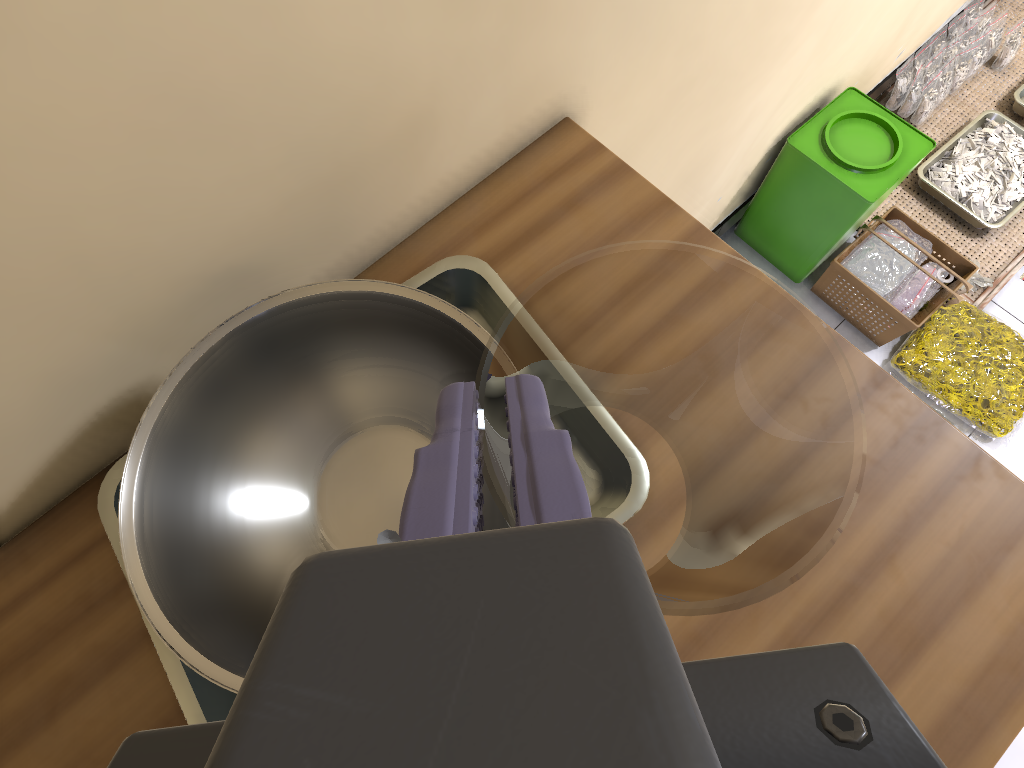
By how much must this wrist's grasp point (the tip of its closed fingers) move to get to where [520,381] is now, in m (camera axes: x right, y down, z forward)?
(0.008, -0.007, -0.010)

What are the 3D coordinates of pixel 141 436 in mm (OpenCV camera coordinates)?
(-236, 34, 346)

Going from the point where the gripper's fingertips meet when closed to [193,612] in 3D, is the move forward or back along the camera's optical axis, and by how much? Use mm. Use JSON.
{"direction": "forward", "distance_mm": 162}

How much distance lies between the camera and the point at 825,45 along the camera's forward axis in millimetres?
1014

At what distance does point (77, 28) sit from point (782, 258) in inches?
61.16

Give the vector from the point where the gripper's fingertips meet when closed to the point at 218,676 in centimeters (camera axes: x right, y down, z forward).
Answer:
(-15.6, 15.5, 13.0)

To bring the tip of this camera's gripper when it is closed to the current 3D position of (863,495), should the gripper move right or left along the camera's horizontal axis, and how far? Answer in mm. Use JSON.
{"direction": "right", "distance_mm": 291}

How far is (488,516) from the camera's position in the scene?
0.404 m

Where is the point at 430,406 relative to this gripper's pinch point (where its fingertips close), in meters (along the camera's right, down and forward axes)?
(-0.062, 0.013, 0.281)

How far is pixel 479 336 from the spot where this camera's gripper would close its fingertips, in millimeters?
196

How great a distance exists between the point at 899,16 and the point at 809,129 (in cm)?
31.9

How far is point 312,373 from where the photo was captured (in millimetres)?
435

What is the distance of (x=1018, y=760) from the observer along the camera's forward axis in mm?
1122

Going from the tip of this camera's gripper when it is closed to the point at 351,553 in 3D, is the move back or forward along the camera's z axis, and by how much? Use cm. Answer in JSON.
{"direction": "back", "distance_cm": 11.9}

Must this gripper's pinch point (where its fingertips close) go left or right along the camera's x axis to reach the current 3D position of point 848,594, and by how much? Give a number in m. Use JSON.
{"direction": "right", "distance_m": 0.264}

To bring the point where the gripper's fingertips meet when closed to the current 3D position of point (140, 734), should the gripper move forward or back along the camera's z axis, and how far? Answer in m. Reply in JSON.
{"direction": "back", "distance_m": 0.109}

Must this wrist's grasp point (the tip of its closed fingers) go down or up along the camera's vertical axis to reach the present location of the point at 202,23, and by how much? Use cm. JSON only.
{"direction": "up", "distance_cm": 19.5}

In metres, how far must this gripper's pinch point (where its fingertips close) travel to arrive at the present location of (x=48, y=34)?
0.272

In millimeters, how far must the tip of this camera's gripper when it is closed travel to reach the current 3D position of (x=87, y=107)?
277

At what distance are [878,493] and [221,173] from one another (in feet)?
1.779
